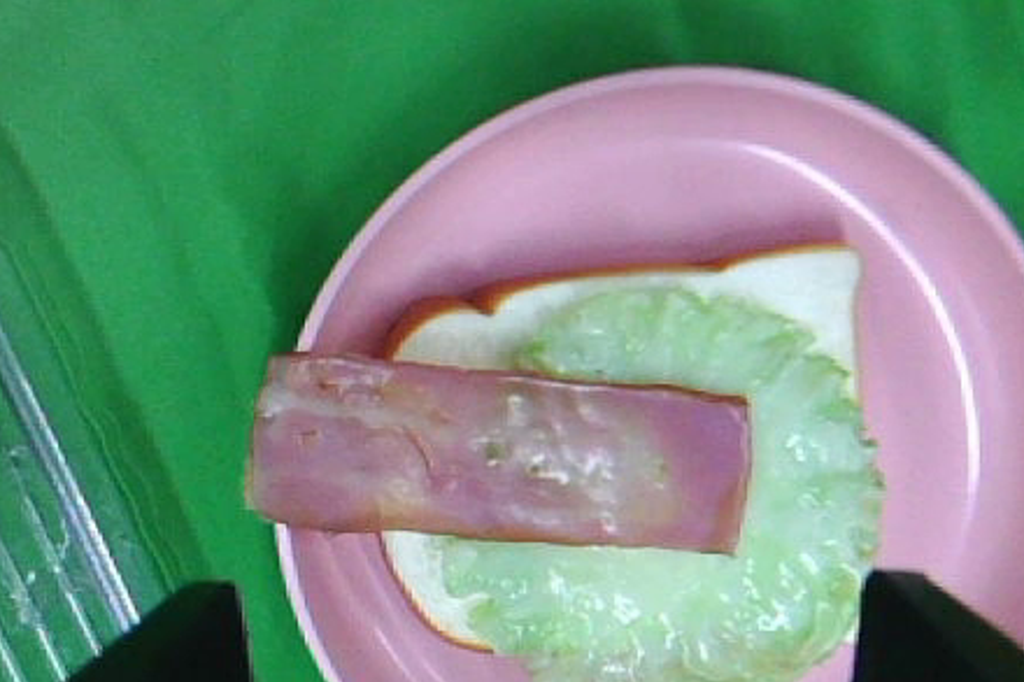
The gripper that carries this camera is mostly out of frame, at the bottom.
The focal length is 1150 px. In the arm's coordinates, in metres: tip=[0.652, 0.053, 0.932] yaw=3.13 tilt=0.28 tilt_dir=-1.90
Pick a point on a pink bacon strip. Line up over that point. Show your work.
Pink bacon strip: pixel (368, 443)
Spot straight below the gripper: (472, 422)
Gap right in the picture ≈ -0.025 m
Gap up in the picture ≈ -0.005 m
Picture right, in the arm's axes = (cos(yaw), sin(yaw)) = (cos(3.13), sin(3.13)) = (-1.000, 0.012)
Picture up, in the arm's axes = (-sin(yaw), cos(yaw)) = (-0.012, -1.000)
Move = gap right × picture right + gap up × picture up = -0.025 × (-1.000, 0.012) + (-0.005) × (-0.012, -1.000) = (0.025, 0.005) m
Goal = tip + move = (0.652, 0.053) + (0.025, 0.005) = (0.677, 0.058) m
Length of the move = √(0.025² + 0.005²) = 0.025 m
Lined up already (within 0.02 m)? 0.025 ≥ 0.02, so no
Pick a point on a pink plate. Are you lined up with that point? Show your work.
Pink plate: pixel (652, 164)
Spot straight below the gripper: (472, 422)
Gap right in the picture ≈ 0.048 m
Gap up in the picture ≈ 0.066 m
Picture right, in the arm's axes = (cos(yaw), sin(yaw)) = (cos(3.13), sin(3.13)) = (-1.000, 0.012)
Picture up, in the arm's axes = (-sin(yaw), cos(yaw)) = (-0.012, -1.000)
Move = gap right × picture right + gap up × picture up = 0.048 × (-1.000, 0.012) + 0.066 × (-0.012, -1.000) = (-0.049, -0.065) m
Goal = tip + move = (0.652, 0.053) + (-0.049, -0.065) = (0.603, -0.012) m
Length of the move = √((-0.049)² + (-0.065)²) = 0.081 m
Lined up (within 0.02 m)? 0.081 ≥ 0.02, so no
